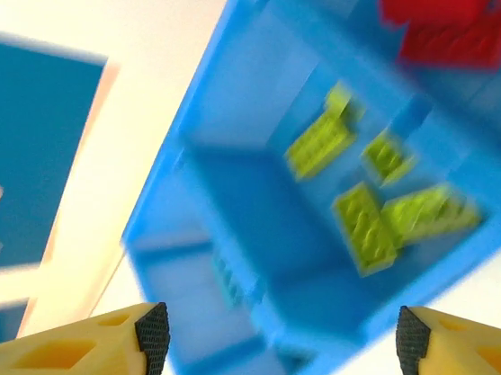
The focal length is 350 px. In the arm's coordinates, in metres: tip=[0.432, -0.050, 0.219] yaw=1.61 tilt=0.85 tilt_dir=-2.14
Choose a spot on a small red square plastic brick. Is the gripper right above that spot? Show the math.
Small red square plastic brick: pixel (478, 45)
Where the gripper would land: (462, 248)
Gap right in the image ≈ 0.001 m
Gap up in the image ≈ 0.125 m
Image right, in the arm's axes = (cos(yaw), sin(yaw)) = (cos(1.61), sin(1.61)) = (-0.039, 0.999)
Image up, in the arm's axes = (-sin(yaw), cos(yaw)) = (-0.999, -0.039)
Move = gap right · image right + gap up · image up = 0.001 · (-0.039, 0.999) + 0.125 · (-0.999, -0.039) = (-0.125, -0.004) m
New position = tip + move = (0.432, -0.050) + (-0.125, -0.004) = (0.307, -0.054) m
Length of the move = √((-0.125)² + (-0.004)²) = 0.125 m
Lined up (within 0.02 m)? 0.125 ≥ 0.02, so no
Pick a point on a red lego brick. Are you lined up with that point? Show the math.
Red lego brick: pixel (430, 1)
Where the gripper would land: (462, 248)
Gap right in the image ≈ -0.022 m
Gap up in the image ≈ 0.153 m
Image right, in the arm's axes = (cos(yaw), sin(yaw)) = (cos(1.61), sin(1.61)) = (-0.039, 0.999)
Image up, in the arm's axes = (-sin(yaw), cos(yaw)) = (-0.999, -0.039)
Move = gap right · image right + gap up · image up = -0.022 · (-0.039, 0.999) + 0.153 · (-0.999, -0.039) = (-0.152, -0.028) m
New position = tip + move = (0.432, -0.050) + (-0.152, -0.028) = (0.280, -0.078) m
Length of the move = √((-0.152)² + (-0.028)²) = 0.155 m
Lined up (within 0.02 m)? 0.155 ≥ 0.02, so no
